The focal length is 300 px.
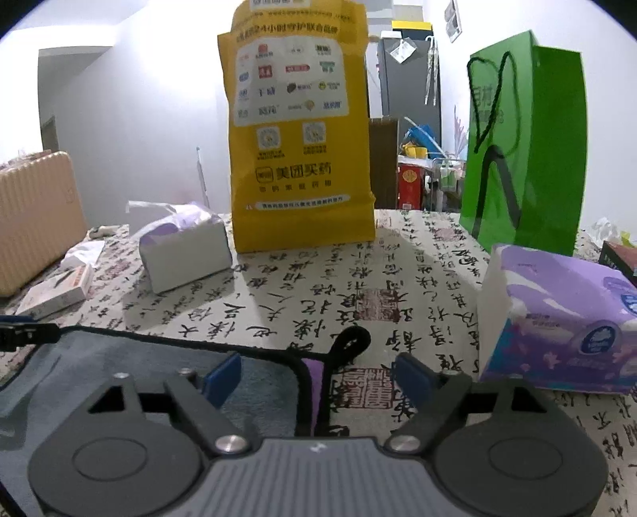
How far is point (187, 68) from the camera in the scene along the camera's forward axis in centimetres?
193.8

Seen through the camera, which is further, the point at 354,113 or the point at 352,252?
the point at 352,252

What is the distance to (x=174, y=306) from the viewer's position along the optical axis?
0.270 metres

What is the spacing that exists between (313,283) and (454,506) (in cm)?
25.7

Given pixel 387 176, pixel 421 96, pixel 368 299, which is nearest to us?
pixel 368 299

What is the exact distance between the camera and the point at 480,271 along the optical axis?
0.919 feet

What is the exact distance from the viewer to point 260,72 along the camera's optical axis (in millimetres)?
224

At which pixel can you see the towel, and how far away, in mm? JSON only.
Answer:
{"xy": [119, 358], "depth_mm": 188}

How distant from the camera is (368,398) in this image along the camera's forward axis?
0.167m

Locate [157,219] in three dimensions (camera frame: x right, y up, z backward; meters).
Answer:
(-0.187, 0.078, -0.297)

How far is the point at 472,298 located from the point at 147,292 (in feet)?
1.119

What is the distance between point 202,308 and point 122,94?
3337 mm

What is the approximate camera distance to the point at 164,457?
0.150 feet

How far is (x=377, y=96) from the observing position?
3.374 m

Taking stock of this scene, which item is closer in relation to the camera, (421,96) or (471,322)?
(471,322)

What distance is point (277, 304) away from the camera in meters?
0.262

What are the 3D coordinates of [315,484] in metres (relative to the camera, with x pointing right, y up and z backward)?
(-0.001, -0.035, -0.044)

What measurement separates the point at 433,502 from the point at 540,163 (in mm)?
305
